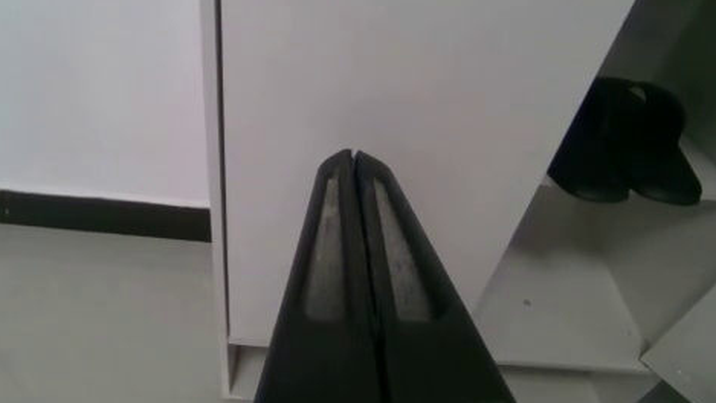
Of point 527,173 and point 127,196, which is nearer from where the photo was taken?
point 527,173

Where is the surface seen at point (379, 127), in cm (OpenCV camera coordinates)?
(1.1, -4.2, 28.2)

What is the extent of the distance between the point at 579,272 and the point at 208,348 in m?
0.415

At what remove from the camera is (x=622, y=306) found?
0.543 metres

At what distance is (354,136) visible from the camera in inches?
11.19

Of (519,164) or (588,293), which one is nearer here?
(519,164)

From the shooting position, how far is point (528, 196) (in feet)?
1.078

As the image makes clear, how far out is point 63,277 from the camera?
575 mm

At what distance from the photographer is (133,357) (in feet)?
1.725

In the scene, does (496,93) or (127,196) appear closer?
(496,93)

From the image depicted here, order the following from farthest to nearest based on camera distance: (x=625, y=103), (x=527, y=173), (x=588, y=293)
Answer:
(x=588, y=293)
(x=625, y=103)
(x=527, y=173)

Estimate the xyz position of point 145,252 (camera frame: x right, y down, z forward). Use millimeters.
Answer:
(-273, 65, 618)

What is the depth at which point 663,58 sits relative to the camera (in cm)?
51.4

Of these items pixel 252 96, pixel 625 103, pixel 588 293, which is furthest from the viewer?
pixel 588 293

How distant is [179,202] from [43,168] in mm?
164

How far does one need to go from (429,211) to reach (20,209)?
1.783 ft

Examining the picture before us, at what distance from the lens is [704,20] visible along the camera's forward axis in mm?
473

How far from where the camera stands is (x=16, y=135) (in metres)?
0.533

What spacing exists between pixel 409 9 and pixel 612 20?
10.0 cm

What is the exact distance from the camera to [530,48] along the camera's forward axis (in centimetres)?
25.7

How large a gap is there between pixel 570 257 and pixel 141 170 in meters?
0.502

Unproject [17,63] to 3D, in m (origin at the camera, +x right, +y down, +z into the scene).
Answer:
(-0.351, -0.142, 0.478)

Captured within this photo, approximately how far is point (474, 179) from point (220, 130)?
0.511ft
